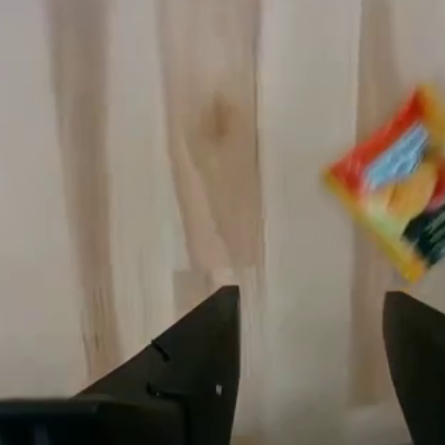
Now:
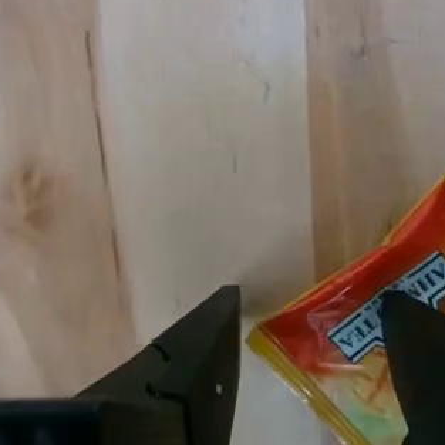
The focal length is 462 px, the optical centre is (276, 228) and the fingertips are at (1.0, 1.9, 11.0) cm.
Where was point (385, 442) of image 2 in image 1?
[393, 236]
